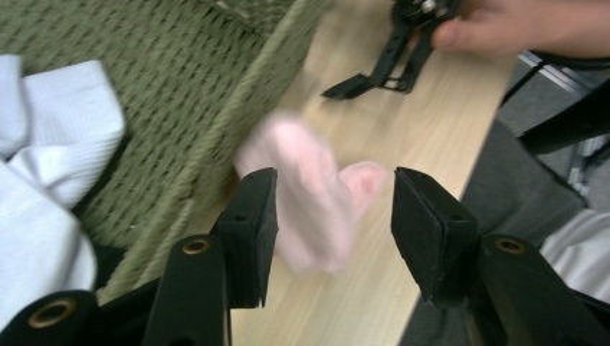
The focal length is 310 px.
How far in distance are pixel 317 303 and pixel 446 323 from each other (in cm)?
18.9

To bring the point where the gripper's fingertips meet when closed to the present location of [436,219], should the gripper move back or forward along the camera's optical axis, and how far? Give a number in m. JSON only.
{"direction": "back", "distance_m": 0.040}

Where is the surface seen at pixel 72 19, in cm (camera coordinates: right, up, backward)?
(-18.0, 11.9, -23.9)

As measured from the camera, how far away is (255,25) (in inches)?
10.06

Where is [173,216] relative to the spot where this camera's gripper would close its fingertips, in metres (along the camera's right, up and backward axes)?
(-0.073, -0.013, -0.035)

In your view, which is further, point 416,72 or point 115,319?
point 416,72

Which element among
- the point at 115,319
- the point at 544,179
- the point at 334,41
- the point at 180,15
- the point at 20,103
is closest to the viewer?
the point at 115,319

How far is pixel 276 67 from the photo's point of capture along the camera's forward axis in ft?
0.585

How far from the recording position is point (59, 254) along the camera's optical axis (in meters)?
0.190

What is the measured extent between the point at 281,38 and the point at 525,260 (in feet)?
0.439

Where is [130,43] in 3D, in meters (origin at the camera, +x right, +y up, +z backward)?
(-0.139, 0.102, -0.246)

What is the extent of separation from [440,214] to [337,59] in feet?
0.800

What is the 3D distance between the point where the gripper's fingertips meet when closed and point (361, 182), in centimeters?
15.1

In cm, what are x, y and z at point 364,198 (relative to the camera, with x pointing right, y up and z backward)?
(5.0, -2.1, -26.3)

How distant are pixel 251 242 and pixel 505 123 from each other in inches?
52.78

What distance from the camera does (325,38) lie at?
289 mm

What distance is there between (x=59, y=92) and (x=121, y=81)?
4.1cm

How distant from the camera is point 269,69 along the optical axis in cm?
16.3

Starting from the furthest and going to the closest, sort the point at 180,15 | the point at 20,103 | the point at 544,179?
1. the point at 544,179
2. the point at 180,15
3. the point at 20,103

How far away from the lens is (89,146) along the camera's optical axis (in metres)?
0.211

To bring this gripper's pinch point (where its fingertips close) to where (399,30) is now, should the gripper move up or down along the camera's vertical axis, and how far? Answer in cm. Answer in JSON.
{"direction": "up", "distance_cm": 11.4}

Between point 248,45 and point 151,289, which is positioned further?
point 248,45

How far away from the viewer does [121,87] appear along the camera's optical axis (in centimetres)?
24.0

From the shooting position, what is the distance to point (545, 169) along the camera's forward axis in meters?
0.432

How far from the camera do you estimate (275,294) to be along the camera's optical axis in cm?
24.8

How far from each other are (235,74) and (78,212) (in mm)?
156

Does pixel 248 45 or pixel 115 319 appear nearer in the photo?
pixel 115 319
